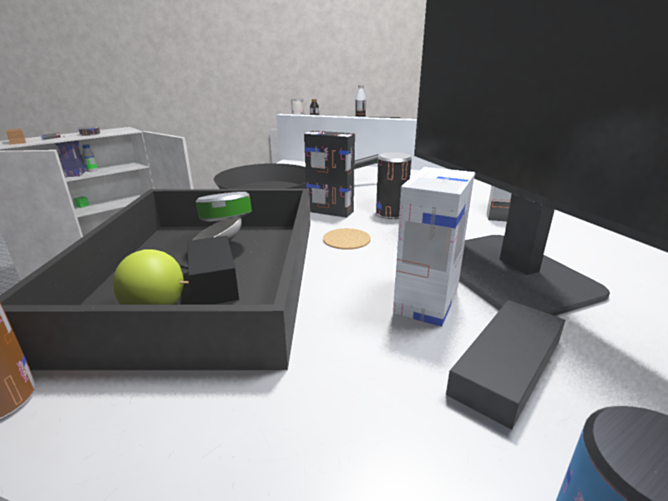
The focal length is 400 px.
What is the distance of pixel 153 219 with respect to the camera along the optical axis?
74.1 centimetres

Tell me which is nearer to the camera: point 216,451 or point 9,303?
point 216,451

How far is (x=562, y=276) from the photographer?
1.883 feet

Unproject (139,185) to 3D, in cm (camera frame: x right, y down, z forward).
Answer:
(-105.5, -35.0, 216.2)

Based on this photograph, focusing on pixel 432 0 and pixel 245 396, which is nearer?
pixel 245 396

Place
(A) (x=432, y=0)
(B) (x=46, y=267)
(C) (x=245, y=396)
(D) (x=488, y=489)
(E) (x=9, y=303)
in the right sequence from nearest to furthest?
(D) (x=488, y=489) < (C) (x=245, y=396) < (E) (x=9, y=303) < (B) (x=46, y=267) < (A) (x=432, y=0)

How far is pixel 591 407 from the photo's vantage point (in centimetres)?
37.3

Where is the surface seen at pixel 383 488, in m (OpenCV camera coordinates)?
(0.038, 0.182, 0.305)

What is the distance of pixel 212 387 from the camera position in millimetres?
400

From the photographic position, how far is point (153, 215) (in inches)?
29.18

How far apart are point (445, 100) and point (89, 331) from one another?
1.982 ft

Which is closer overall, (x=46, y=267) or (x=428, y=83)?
(x=46, y=267)

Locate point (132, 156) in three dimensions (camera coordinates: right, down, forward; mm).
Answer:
(-1056, -492, 2093)

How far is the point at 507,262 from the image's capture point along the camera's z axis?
61.0 cm

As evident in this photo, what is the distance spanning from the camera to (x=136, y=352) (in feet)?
1.352

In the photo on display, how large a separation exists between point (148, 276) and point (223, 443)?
0.218 meters

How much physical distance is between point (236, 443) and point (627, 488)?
0.899 ft

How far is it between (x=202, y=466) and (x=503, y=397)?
0.258 m

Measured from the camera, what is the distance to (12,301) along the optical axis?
0.420 m

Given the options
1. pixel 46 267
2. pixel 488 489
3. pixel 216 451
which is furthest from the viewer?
pixel 46 267

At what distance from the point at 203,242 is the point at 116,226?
0.150 m

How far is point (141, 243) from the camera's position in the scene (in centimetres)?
69.7

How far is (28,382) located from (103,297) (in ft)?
0.573
